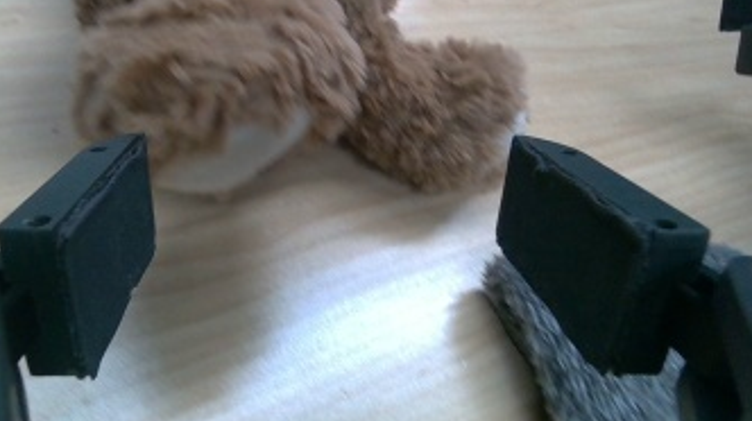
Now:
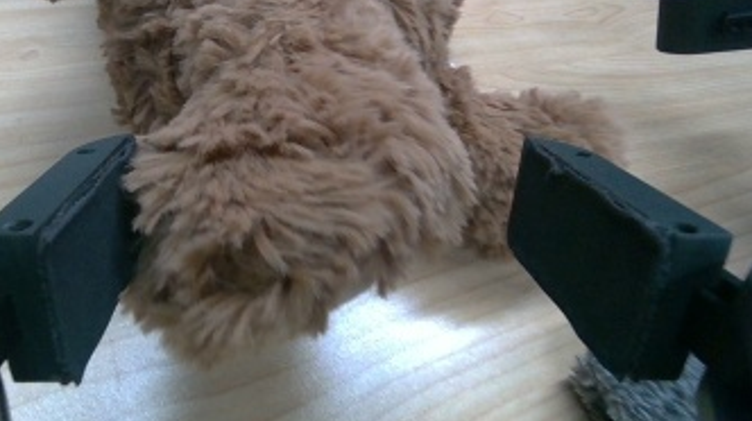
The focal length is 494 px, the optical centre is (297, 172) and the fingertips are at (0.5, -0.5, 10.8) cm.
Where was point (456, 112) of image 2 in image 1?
[378, 52]
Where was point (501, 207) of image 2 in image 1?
[418, 133]
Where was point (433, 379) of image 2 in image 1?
[365, 287]
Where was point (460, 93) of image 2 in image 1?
[384, 39]
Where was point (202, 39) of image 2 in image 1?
out of view
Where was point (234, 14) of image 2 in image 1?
out of view
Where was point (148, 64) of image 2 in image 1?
[109, 2]
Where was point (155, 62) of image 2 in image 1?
out of view
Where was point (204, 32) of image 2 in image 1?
out of view
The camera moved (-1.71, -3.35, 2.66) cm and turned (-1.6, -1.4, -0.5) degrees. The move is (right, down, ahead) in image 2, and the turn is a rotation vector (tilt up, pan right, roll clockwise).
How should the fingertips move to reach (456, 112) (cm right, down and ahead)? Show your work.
Match in image 1: (378, 52)
Lens distortion: small
Without the rotation = (378, 52) rotated by (1.6, 1.4, 0.5) degrees = (392, 38)
Parallax in y = 38 - 112 = -74 px
Pixels from centre = 38 - 172 = -134 px
Depth = (focal length · move down - pixels from centre · move ahead) / parallax = (494 · (-3.35) - (-134) · 2.66) / (-74) = (-1654.9 - (-356.44)) / (-74) = -1298.46 / (-74) = 17.5 cm
Right of the camera = (x - centre x) · depth / focal length = (456 - 297) · 17.5 / 494 = 5.6 cm
Down from the camera = (y - centre y) · depth / focal length = (112 - 172) · 17.5 / 494 = -2.1 cm
Offset = (right, down, depth) - fingertips = (5.6, -2.1, 17.5) - (0.5, -0.5, 10.8) = (5.1, -1.6, 6.7) cm
Is that point where the fingertips would close? no
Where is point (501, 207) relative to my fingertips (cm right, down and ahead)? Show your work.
Match in image 1: (418, 133)
Lens distortion: small
Without the rotation = (418, 133) rotated by (1.6, 1.4, 0.5) degrees = (432, 120)
Parallax in y = 120 - 207 = -87 px
Pixels from centre = 120 - 172 = -52 px
Depth = (focal length · move down - pixels from centre · move ahead) / parallax = (494 · (-3.35) - (-52) · 2.66) / (-87) = (-1654.9 - (-138.32)) / (-87) = -1516.58 / (-87) = 17.4 cm
Right of the camera = (x - centre x) · depth / focal length = (501 - 297) · 17.4 / 494 = 7.2 cm
Down from the camera = (y - centre y) · depth / focal length = (207 - 172) · 17.4 / 494 = 1.2 cm
Offset = (right, down, depth) - fingertips = (7.2, 1.2, 17.4) - (0.5, -0.5, 10.8) = (6.7, 1.7, 6.6) cm
Is that point where the fingertips would close? no
